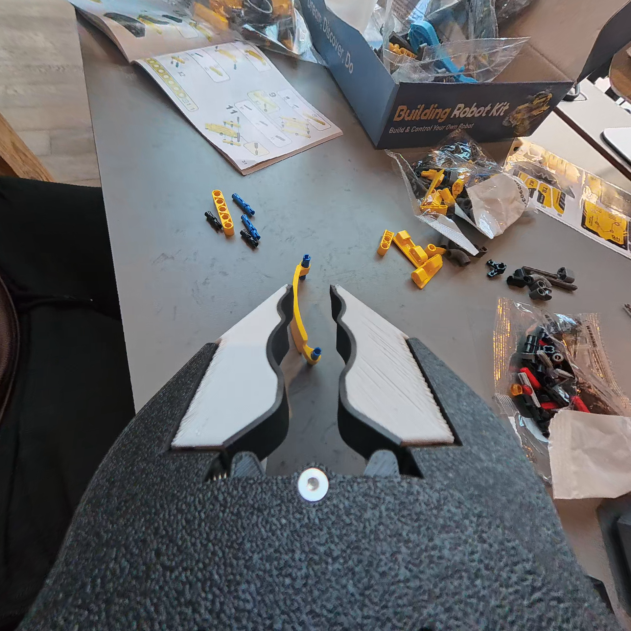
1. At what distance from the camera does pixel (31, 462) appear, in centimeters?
I'd estimate 18.8 centimeters.
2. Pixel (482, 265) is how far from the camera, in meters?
Maybe 0.232 meters.
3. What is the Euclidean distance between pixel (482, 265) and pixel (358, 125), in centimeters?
Just about 20.0 centimeters.
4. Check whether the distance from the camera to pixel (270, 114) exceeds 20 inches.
Nope
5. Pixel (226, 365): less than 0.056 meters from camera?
Nope
